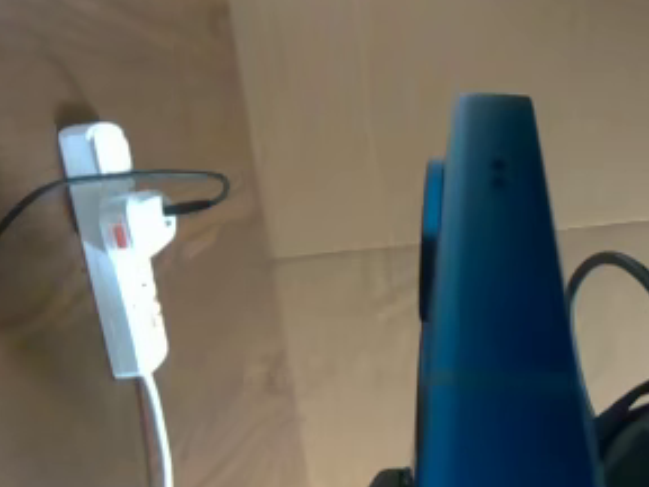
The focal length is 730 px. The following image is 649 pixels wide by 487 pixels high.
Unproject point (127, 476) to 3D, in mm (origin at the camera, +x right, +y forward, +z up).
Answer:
(-157, 641, -192)

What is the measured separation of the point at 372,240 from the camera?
1000 millimetres

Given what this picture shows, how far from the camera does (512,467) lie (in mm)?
63

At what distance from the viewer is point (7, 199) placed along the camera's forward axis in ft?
1.78

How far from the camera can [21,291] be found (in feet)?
1.78

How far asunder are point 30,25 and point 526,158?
562mm

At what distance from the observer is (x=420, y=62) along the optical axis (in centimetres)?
92.8

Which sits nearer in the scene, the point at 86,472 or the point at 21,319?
the point at 21,319

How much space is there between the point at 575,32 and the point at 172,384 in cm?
61.1

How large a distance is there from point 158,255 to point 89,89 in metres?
0.17

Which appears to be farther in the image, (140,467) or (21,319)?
(140,467)

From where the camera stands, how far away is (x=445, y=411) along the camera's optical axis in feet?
0.23

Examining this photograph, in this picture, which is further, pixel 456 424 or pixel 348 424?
pixel 348 424

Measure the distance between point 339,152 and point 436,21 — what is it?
8.29 inches

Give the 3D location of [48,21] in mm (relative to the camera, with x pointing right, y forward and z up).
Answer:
(-206, 610, 170)

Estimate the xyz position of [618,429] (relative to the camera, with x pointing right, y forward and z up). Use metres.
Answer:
(0.107, 0.252, -0.068)

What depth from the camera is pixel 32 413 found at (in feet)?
1.77

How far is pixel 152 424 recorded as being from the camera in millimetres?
691

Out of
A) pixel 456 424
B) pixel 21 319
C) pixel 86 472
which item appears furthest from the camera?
pixel 86 472

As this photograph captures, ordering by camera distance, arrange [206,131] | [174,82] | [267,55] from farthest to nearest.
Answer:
1. [267,55]
2. [206,131]
3. [174,82]

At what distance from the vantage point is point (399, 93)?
0.94 metres

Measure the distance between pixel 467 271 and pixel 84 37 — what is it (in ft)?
2.08

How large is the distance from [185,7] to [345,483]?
2.221ft
